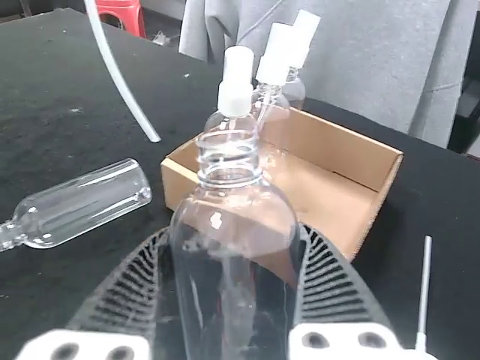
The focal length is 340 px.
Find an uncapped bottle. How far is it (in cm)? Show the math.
Pixel: (76, 201)
Edge pixels: (61, 183), (80, 234)
Size in pixels = sqrt((80 - 61)**2 + (234 - 183)**2) = 54 px
Actual size ~ 4.3 cm
Distance = focal length * actual size / size in pixels = 340 * 4.3 / 54 = 27.1 cm
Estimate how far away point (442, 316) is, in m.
0.236
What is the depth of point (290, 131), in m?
0.346
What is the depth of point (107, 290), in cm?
9.3
